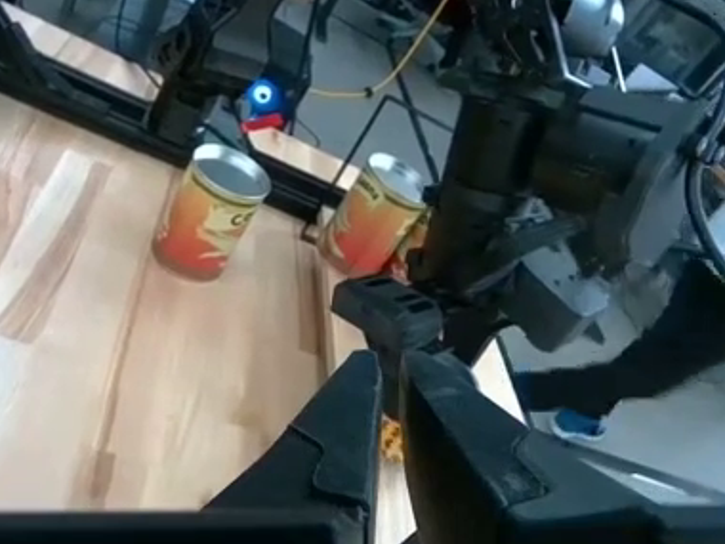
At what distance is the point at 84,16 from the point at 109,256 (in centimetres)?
221.8

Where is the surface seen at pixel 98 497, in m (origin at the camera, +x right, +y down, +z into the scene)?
(-0.154, 0.132, 0.355)

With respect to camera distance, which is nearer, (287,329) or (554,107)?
(554,107)

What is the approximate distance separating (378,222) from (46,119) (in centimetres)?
33.7

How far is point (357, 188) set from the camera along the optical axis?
0.549 metres

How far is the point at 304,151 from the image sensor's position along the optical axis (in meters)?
0.805

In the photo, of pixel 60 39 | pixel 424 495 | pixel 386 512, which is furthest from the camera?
pixel 60 39

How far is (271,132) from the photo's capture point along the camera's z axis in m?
0.799

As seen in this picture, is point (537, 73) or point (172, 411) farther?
point (172, 411)

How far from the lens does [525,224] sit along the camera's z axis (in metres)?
0.365

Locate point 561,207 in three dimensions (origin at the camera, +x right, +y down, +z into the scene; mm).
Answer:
(106, -34, 334)

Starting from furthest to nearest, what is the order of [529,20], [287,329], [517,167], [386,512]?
[287,329], [386,512], [517,167], [529,20]

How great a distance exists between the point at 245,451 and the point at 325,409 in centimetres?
37.8

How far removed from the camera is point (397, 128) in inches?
141.75

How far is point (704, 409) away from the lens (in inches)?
118.29

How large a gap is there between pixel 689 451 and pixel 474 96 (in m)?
2.732

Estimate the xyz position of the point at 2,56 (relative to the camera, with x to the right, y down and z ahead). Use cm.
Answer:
(-33.4, -20.1, 56.5)

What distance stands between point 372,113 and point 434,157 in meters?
0.428

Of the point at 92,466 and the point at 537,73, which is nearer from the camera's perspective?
the point at 537,73

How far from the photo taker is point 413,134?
364.3 centimetres

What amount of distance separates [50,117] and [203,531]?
653 mm

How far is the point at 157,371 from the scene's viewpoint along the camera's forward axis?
1.455 feet

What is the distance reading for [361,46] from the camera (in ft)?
14.107
